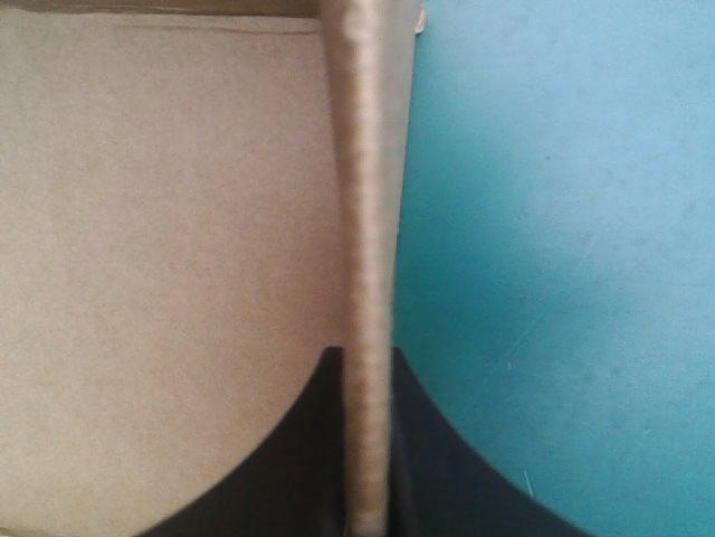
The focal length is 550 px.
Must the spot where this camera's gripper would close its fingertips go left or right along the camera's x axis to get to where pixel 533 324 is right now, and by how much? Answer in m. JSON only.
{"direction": "right", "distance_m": 0.048}

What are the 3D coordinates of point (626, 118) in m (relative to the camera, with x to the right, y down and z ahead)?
(0.068, -0.031, 0.139)

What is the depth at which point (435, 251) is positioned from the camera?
0.155m

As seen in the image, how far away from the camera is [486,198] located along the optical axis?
5.89 inches

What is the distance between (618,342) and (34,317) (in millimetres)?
177

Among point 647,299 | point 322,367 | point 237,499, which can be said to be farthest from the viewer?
point 647,299

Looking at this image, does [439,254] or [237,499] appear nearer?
[237,499]

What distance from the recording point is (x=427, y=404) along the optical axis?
0.308 feet

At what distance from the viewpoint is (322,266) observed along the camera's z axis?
0.519 feet

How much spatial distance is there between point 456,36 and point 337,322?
0.276ft

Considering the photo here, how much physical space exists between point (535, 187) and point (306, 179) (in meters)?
0.062

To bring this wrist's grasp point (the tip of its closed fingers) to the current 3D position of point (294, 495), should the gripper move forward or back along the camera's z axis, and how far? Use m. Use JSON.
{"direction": "back", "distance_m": 0.055}

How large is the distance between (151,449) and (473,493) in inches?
5.62

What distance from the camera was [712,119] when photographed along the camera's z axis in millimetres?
136

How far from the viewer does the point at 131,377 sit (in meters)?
0.177

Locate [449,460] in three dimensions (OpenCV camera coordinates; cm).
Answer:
(1.3, 3.0, 7.7)

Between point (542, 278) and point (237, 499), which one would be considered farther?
point (542, 278)

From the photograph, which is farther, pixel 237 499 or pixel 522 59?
pixel 522 59

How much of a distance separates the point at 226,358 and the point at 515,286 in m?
0.089

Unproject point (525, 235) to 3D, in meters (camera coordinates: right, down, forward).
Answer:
(0.046, -0.002, 0.149)

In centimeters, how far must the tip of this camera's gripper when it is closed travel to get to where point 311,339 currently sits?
4.3

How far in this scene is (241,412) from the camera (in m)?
0.172

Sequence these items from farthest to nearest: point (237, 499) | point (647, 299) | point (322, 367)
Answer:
point (647, 299) → point (322, 367) → point (237, 499)

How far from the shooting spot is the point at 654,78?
0.137m

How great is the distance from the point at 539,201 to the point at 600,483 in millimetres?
82

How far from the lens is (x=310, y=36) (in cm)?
14.6

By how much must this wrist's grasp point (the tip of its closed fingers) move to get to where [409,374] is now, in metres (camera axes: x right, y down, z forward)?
(0.009, -0.007, -0.017)
